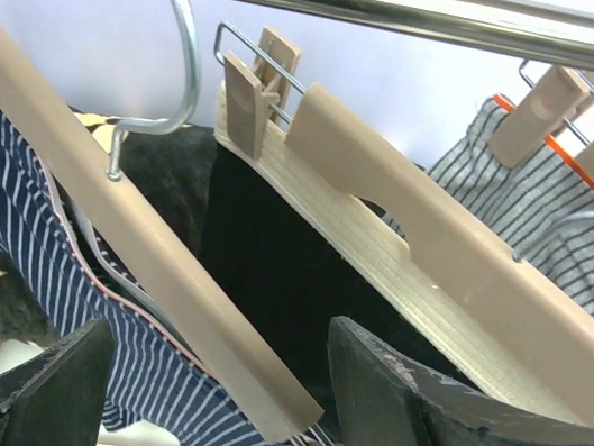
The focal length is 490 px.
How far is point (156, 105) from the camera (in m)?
0.602
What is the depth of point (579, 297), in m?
0.239
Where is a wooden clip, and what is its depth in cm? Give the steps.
Location: (559, 92)
Edge pixels: (522, 102), (551, 130)
Span in pixels = √((551 - 522)² + (130 - 102)²) = 40 px
Actual span ≈ 1.9 cm
Depth = focal length × actual span / span in pixels = 490 × 1.9 / 40 = 23.3 cm
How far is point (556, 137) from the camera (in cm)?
23.5
